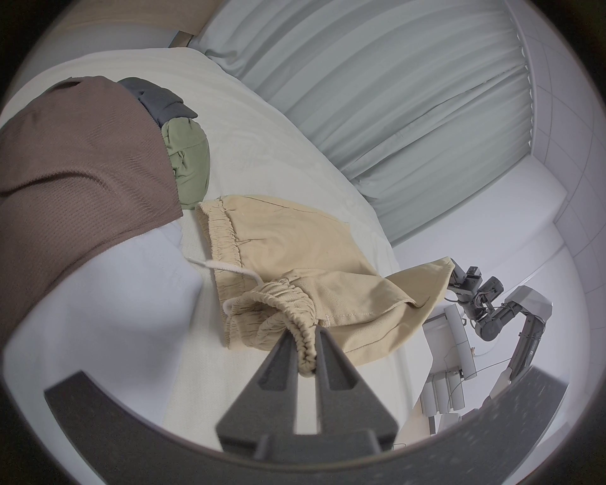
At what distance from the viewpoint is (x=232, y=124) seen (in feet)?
1.077

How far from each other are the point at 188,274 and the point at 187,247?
0.038m

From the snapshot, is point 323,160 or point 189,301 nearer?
point 189,301

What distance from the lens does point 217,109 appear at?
0.311m

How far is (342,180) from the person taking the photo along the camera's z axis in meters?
1.069

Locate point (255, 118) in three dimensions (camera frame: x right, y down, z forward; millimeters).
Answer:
(-162, -428, 467)

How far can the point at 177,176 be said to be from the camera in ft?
0.481

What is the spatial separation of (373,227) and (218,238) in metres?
1.021

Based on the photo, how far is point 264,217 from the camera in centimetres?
24.0

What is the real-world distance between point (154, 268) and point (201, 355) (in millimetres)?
83

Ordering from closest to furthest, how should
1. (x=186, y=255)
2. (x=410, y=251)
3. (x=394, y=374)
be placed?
1. (x=186, y=255)
2. (x=394, y=374)
3. (x=410, y=251)

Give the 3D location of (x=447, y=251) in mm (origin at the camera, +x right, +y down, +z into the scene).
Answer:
(1765, 102, 1594)

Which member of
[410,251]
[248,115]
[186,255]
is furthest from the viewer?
[410,251]

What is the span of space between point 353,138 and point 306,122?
375 mm

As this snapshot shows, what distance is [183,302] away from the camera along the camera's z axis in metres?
0.114

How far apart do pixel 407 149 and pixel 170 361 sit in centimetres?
160.2

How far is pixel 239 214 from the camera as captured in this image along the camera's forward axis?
0.658 feet

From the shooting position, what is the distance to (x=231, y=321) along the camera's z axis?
0.126m

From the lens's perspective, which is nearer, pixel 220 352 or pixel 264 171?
pixel 220 352

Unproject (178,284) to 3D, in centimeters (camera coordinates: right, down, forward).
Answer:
(-10.4, 3.5, 11.4)

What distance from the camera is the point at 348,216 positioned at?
65.1cm

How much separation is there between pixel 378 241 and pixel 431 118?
103.9cm

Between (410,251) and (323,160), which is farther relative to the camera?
(410,251)
